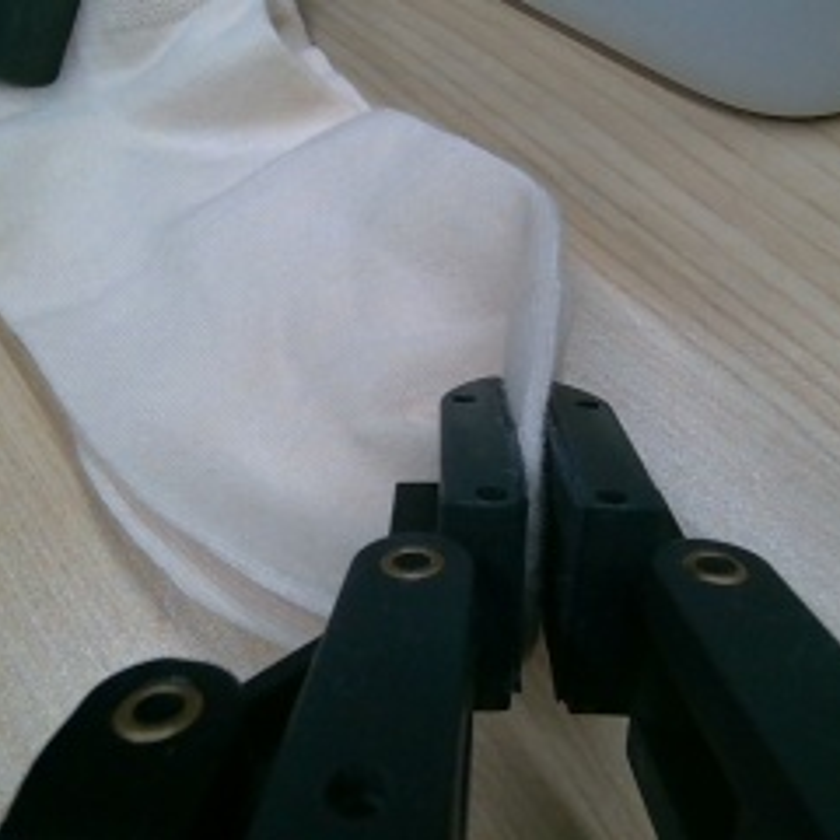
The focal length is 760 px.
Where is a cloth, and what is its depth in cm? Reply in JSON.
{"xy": [264, 257], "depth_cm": 12.4}
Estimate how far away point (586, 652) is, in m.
0.075
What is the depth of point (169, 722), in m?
0.056
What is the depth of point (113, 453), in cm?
11.0
